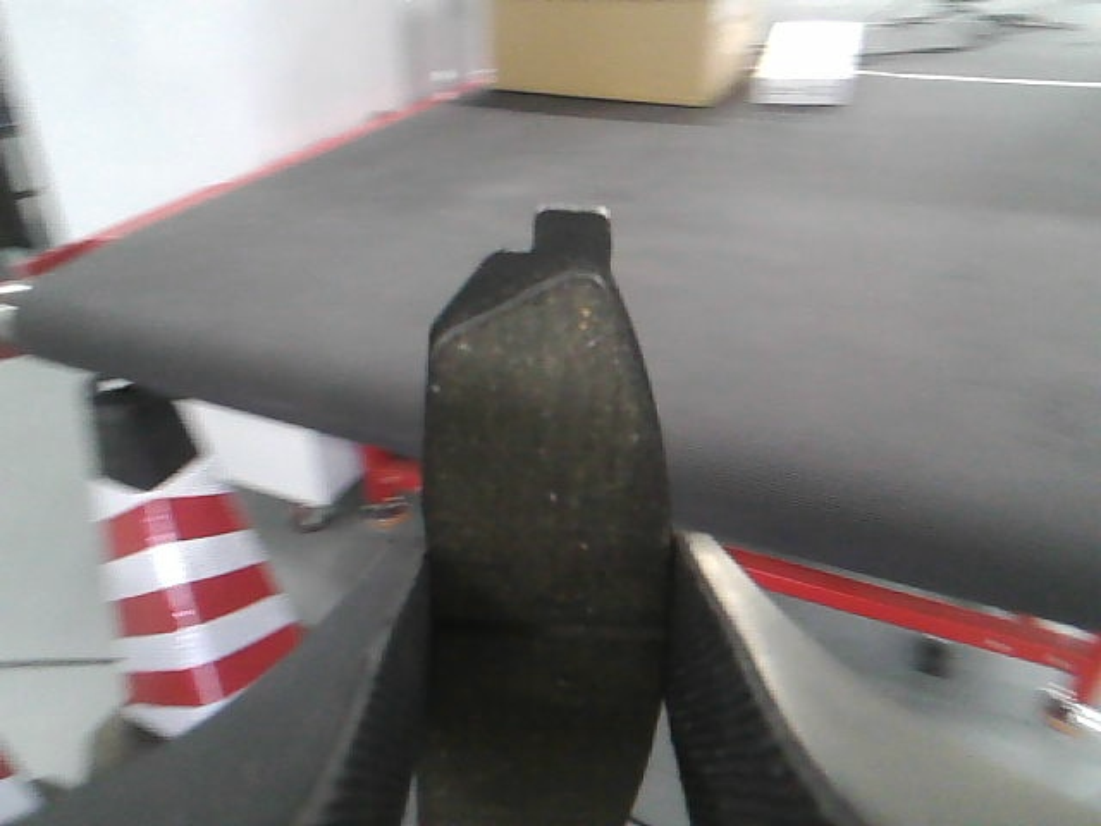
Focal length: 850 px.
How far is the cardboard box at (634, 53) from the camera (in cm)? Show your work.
Physical size ≈ 49.5 cm
Edges: (492, 53), (754, 53)
Size in pixels = 754 - 492 = 262 px
Distance = focal length · physical size / size in pixels = 850 · 49.5 / 262 = 160.6 cm
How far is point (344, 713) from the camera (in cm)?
7.6
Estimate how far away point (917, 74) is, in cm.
162.1
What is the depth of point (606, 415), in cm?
11.5
